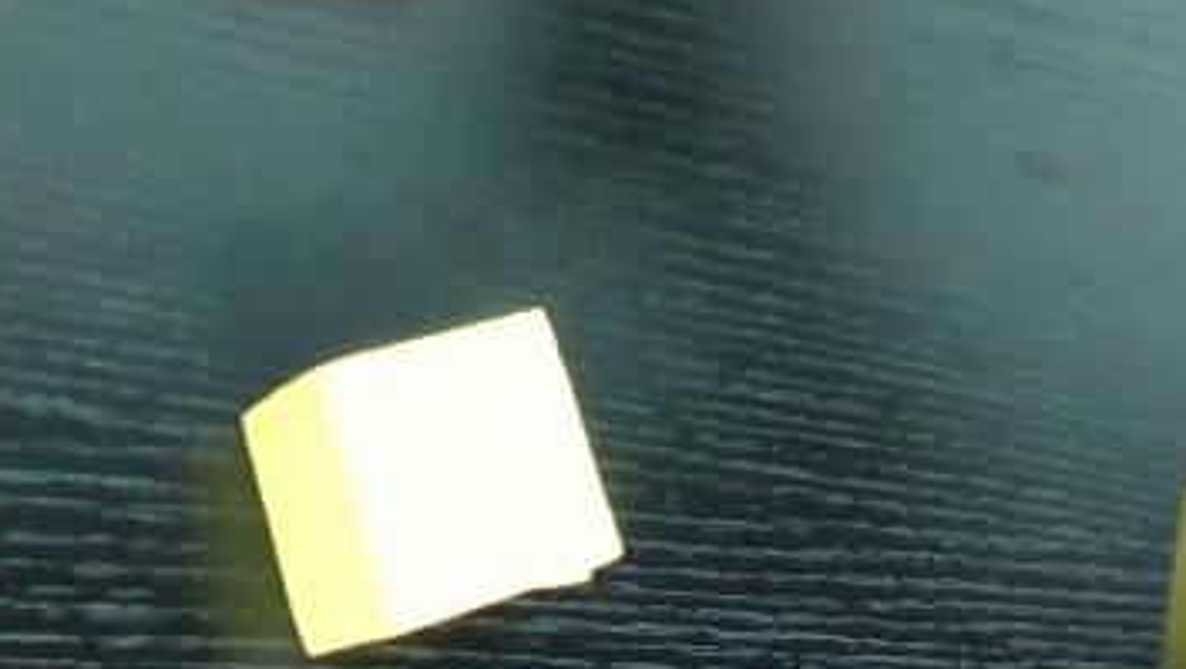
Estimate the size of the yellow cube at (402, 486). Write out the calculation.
True size ~ 4.8 cm
Endpoints: (270, 526), (582, 434)
Apparent size = sqrt((582 - 270)**2 + (526 - 434)**2) = 325 px
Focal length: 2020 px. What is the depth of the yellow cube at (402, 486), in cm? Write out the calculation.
Depth = focal length * true size / apparent size = 2020 * 4.8 / 325 = 29.8 cm
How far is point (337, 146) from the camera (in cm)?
33.1
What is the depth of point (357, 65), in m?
0.337
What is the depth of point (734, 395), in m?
0.347
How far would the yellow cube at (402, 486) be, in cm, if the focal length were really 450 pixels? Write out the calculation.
Depth = focal length * true size / apparent size = 450 * 4.8 / 325 = 6.6 cm
